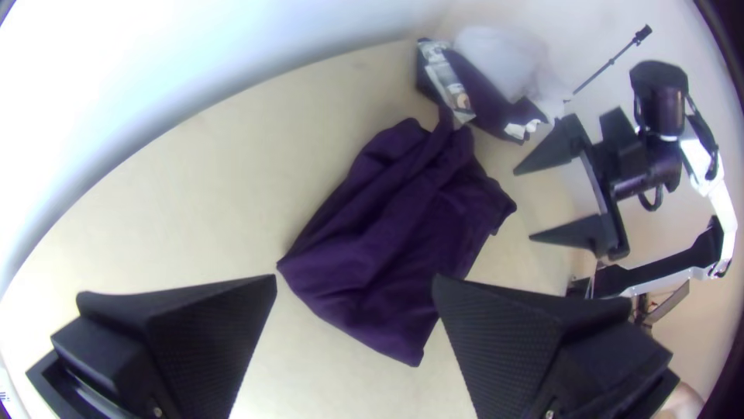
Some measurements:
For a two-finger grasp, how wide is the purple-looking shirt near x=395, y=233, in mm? 182
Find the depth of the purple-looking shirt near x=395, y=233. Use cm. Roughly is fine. 26
